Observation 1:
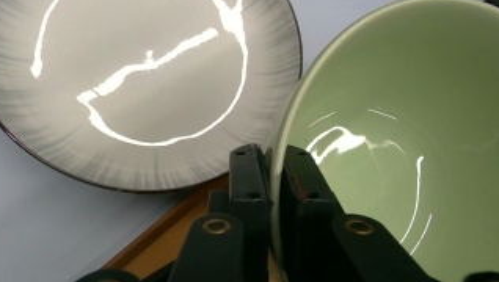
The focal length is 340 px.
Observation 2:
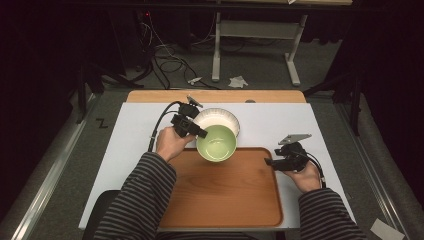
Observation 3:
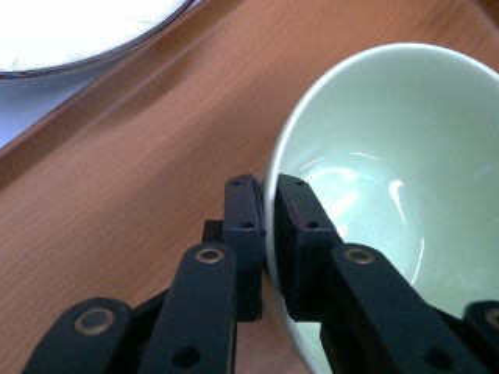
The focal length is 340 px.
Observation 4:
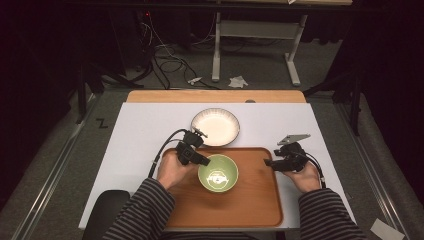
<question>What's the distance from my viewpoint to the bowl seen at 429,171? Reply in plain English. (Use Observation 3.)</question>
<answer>Approximately 16.4cm.</answer>
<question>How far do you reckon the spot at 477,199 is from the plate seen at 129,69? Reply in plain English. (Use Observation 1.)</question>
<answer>Close to 19.7cm.</answer>
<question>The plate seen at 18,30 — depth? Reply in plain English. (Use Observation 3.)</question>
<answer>Estimated at 12.8cm.</answer>
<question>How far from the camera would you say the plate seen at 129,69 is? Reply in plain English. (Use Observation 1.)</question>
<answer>20.6cm from the camera.</answer>
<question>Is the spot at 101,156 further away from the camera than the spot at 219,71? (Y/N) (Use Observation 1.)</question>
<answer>N.</answer>
